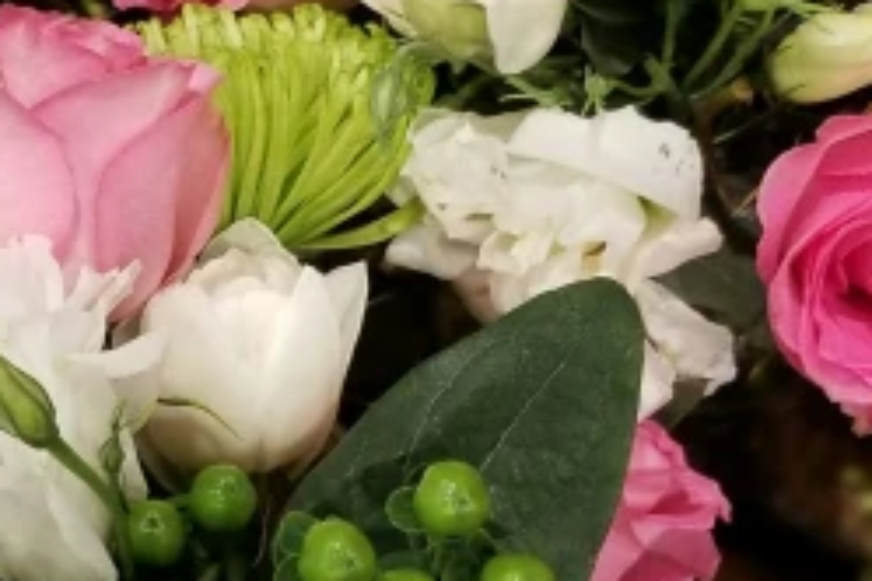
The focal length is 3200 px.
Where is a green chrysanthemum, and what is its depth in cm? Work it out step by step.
Pixel: (306, 117)
Opposite edges: (218, 8), (393, 232)
Apparent size = √((393 - 218)² + (232 - 8)²) = 284 px
Physical size ≈ 4.6 cm
Distance from the camera = focal length · physical size / apparent size = 3200 · 4.6 / 284 = 51.8 cm
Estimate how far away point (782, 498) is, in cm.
63.9
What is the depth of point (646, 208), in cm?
51.4
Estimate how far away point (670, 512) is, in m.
0.504
